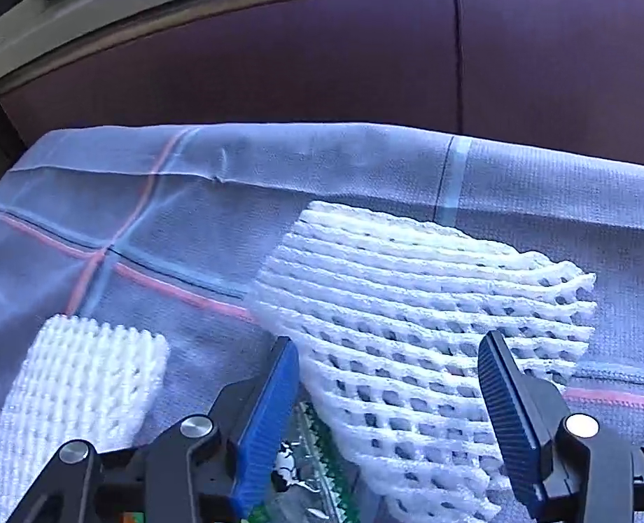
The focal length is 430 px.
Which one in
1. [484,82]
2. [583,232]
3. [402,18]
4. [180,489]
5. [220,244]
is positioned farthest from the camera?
[484,82]

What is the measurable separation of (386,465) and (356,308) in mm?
52

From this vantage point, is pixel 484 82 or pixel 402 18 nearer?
pixel 402 18

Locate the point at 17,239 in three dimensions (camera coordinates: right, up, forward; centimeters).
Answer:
(-22.0, 1.2, 25.2)

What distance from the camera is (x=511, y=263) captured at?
5.56 inches

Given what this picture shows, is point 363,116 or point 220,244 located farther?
point 363,116

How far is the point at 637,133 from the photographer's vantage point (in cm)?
43.8

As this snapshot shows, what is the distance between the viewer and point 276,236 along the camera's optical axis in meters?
0.195

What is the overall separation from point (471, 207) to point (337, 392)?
0.098m

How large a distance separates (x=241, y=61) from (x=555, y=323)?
456 millimetres

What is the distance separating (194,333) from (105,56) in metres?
0.477

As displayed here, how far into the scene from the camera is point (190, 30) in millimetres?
434

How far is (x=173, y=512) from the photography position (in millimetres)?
60

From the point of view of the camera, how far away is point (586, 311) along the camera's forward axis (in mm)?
129

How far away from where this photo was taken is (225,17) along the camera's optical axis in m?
0.419

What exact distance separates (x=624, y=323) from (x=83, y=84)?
0.650 m

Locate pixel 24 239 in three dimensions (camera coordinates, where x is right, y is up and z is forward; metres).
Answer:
(-0.211, 0.012, 0.250)

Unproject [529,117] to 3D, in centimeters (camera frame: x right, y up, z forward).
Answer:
(25.2, 17.7, 46.3)

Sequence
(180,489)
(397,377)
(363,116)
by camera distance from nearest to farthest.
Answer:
1. (180,489)
2. (397,377)
3. (363,116)

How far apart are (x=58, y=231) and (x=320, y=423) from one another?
0.218 m

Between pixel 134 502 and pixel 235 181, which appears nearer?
pixel 134 502

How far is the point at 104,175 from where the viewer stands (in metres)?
0.262

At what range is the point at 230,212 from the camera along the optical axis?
0.209 metres
